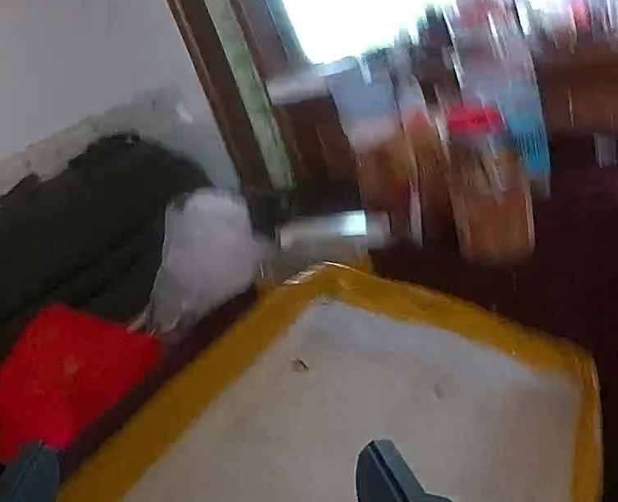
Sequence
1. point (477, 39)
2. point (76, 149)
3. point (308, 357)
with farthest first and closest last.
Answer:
point (76, 149) > point (477, 39) > point (308, 357)

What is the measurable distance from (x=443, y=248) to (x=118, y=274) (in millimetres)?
945

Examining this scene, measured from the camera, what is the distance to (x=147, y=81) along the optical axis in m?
1.636

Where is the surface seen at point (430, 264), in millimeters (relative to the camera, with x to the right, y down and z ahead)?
(110, 10, 449)

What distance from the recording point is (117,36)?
1505mm

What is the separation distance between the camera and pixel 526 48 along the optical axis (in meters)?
0.536

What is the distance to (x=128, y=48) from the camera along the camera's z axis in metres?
1.551

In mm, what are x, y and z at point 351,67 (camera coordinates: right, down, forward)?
(54, -207, 547)

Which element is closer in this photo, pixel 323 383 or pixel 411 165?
pixel 323 383

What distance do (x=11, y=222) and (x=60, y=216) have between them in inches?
5.20

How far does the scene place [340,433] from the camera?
0.914ft

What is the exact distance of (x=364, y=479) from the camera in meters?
0.103

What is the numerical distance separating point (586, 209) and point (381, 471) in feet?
1.576

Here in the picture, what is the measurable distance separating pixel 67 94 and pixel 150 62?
33.5 centimetres

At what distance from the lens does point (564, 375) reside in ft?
0.874

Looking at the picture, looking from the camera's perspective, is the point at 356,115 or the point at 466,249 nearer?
the point at 466,249

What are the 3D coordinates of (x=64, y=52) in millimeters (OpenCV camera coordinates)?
(-733, -654, 1379)

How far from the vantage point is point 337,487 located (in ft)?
0.807

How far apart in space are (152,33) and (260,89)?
0.444 meters

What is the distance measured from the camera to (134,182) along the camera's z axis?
136.2 centimetres

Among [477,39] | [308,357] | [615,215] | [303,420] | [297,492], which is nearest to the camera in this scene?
[297,492]

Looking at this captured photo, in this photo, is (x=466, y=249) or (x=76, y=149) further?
(x=76, y=149)

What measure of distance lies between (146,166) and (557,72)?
116.7 centimetres
